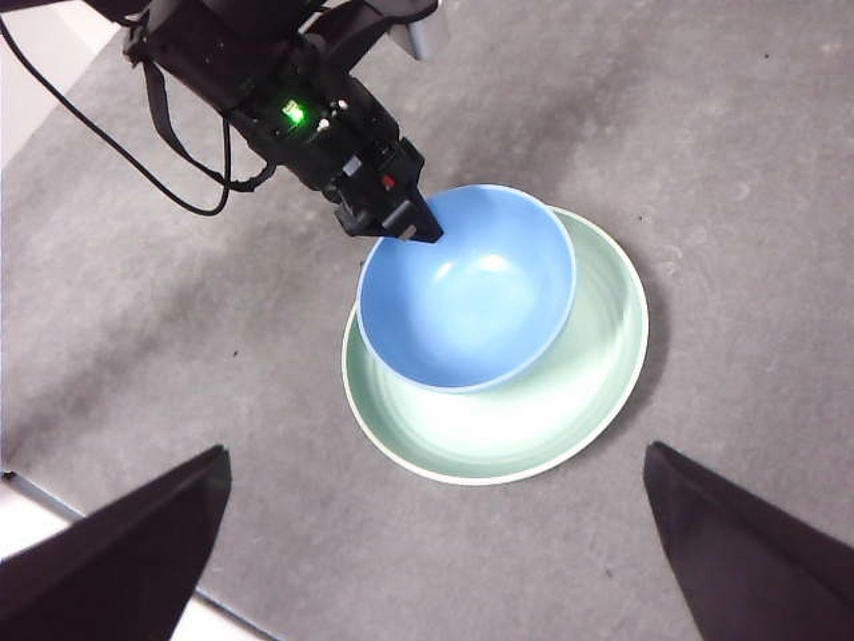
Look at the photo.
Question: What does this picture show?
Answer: A black robot arm reaches to the rim of a blue bowl that sits on a pale green plate on a grey surface, seen between two dark gripper fingers.

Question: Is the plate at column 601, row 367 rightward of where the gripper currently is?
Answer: yep

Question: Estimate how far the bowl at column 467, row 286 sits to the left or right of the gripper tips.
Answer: 2.1 cm to the right

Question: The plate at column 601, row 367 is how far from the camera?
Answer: 37.3 cm

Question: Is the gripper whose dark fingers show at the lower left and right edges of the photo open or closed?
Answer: It is open.

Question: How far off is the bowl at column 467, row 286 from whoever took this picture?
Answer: 41.4 cm

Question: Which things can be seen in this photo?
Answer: A blue bowl, a pale green plate, a black robot arm with a cable, a grey surface and two dark gripper fingers are in view.

